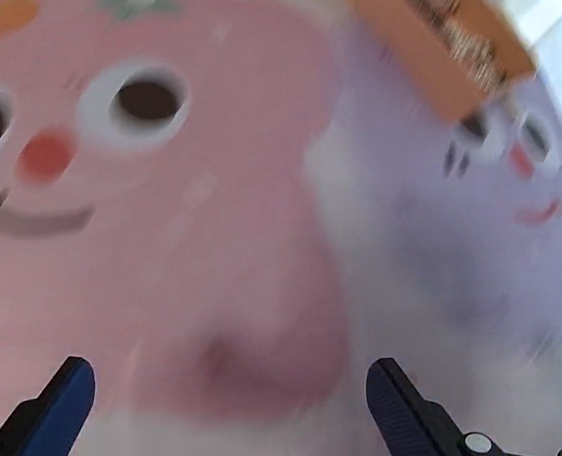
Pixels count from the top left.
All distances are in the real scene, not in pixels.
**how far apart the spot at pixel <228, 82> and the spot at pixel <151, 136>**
Around 0.062 metres, point to point.

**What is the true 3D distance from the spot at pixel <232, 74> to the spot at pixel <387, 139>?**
0.111 metres

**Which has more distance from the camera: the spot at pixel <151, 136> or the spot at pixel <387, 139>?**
Farther: the spot at pixel <387, 139>

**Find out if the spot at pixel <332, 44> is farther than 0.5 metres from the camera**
Nope.

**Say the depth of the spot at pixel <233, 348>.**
Around 0.188 metres.

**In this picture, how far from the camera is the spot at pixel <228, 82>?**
The camera is 0.230 metres from the spot at pixel <228, 82>.

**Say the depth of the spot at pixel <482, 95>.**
0.229 metres from the camera.

